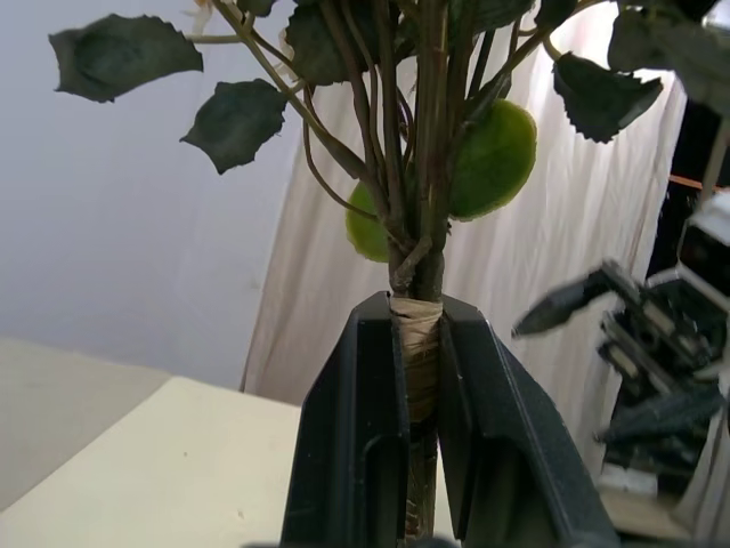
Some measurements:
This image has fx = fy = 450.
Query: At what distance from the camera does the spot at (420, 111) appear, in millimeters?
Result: Estimated at 86 mm.
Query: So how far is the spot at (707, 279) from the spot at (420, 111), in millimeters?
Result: Around 209 mm.
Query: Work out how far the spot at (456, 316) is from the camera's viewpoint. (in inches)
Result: Estimated at 3.4 in.
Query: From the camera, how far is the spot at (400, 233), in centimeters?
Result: The camera is 8.9 cm from the spot at (400, 233).
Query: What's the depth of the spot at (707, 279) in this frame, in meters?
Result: That's 0.219 m.
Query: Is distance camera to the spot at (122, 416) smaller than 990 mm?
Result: yes
